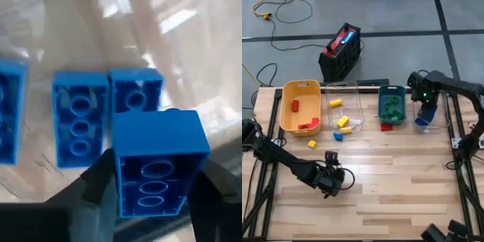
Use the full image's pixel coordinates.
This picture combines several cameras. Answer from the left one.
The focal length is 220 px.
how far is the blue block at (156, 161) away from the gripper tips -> Approx. 3.4 centimeters
